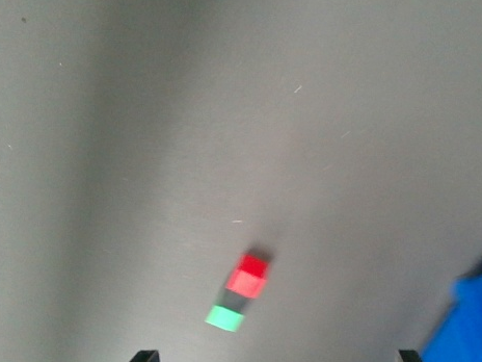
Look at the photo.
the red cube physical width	4.1 cm
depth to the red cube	49.9 cm
